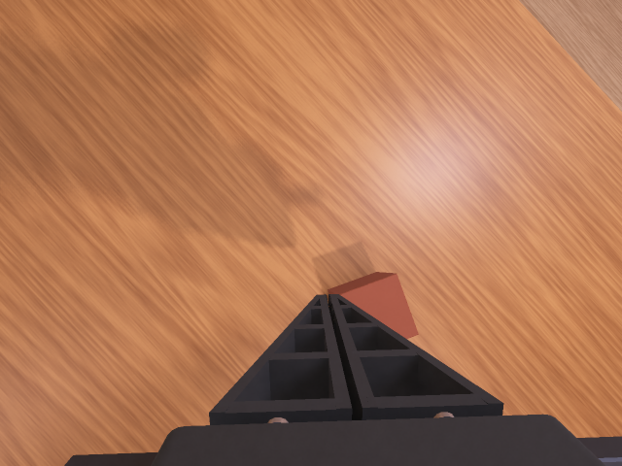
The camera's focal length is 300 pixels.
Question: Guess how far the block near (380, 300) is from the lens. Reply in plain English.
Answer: Looking through the camera, the block near (380, 300) is about 18.5 centimeters away.

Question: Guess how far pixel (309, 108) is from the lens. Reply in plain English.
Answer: Looking through the camera, pixel (309, 108) is about 23.5 centimeters away.

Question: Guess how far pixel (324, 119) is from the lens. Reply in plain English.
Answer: Looking through the camera, pixel (324, 119) is about 23.5 centimeters away.

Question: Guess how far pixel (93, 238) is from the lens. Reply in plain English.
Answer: Looking through the camera, pixel (93, 238) is about 20.7 centimeters away.

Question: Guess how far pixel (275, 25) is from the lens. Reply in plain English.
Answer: Looking through the camera, pixel (275, 25) is about 23.9 centimeters away.

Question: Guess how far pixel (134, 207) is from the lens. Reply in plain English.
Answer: Looking through the camera, pixel (134, 207) is about 21.2 centimeters away.

